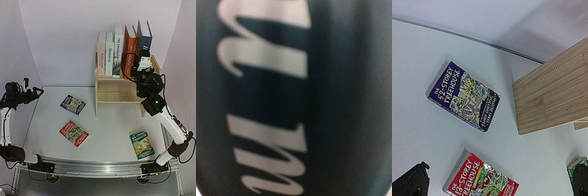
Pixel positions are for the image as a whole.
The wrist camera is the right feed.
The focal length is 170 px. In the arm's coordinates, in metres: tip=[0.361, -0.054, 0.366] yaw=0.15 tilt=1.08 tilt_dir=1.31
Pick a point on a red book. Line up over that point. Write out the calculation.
Red book: pixel (480, 184)
Spot straight below the gripper: (414, 166)
Error right in the image ≈ 0.180 m
Error up in the image ≈ -0.030 m
Image right, in the arm's axes = (cos(yaw), sin(yaw)) = (cos(0.15), sin(0.15)) = (0.989, 0.149)
Image up, in the arm's axes = (-sin(yaw), cos(yaw)) = (-0.149, 0.989)
Move = error right × image right + error up × image up = 0.180 × (0.989, 0.149) + (-0.030) × (-0.149, 0.989) = (0.182, -0.003) m
Goal = tip + move = (0.361, -0.054) + (0.182, -0.003) = (0.543, -0.057) m
Length of the move = √(0.182² + (-0.003)²) = 0.182 m
Lined up before moving (within 0.02 m)? 0.182 ≥ 0.02, so no
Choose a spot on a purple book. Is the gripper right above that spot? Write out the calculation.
Purple book: pixel (464, 96)
Spot straight below the gripper: (414, 166)
Error right in the image ≈ 0.108 m
Error up in the image ≈ 0.212 m
Image right, in the arm's axes = (cos(yaw), sin(yaw)) = (cos(0.15), sin(0.15)) = (0.989, 0.149)
Image up, in the arm's axes = (-sin(yaw), cos(yaw)) = (-0.149, 0.989)
Move = error right × image right + error up × image up = 0.108 × (0.989, 0.149) + 0.212 × (-0.149, 0.989) = (0.075, 0.226) m
Goal = tip + move = (0.361, -0.054) + (0.075, 0.226) = (0.436, 0.172) m
Length of the move = √(0.075² + 0.226²) = 0.238 m
Lined up (within 0.02 m)? 0.238 ≥ 0.02, so no
